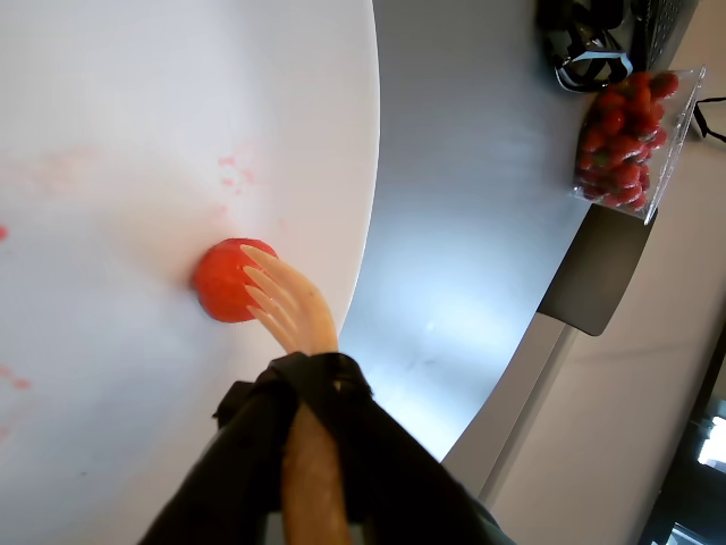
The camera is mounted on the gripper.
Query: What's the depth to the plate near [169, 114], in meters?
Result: approximately 0.155 meters
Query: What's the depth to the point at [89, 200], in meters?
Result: approximately 0.145 meters
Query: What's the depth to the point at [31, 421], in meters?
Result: approximately 0.143 meters
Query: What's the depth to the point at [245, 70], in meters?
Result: approximately 0.167 meters
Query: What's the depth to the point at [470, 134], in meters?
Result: approximately 0.275 meters
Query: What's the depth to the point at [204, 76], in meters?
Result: approximately 0.158 meters
